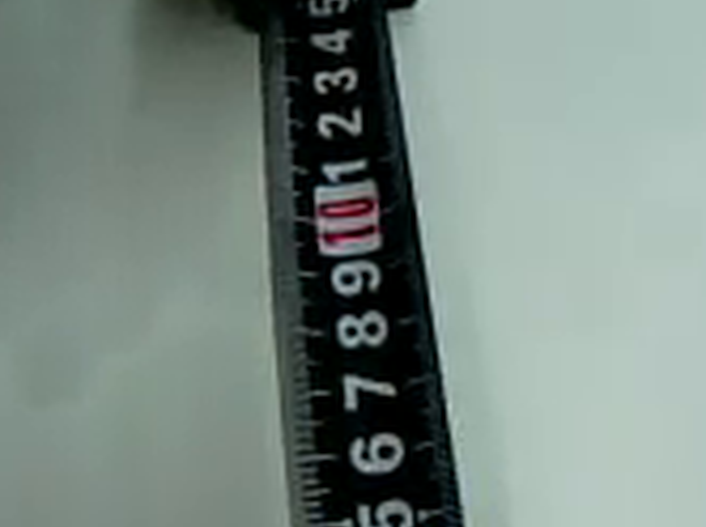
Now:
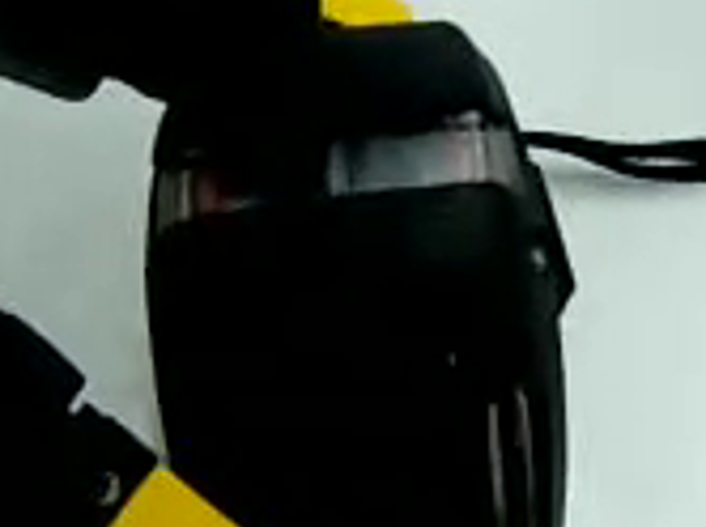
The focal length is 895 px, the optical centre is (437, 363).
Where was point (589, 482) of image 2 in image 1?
out of view
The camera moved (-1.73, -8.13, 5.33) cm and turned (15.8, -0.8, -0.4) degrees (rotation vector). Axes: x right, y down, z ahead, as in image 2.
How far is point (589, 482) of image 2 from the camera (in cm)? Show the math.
In image 1: out of view, so can't triangulate
Estimated depth ≈ 15.9 cm
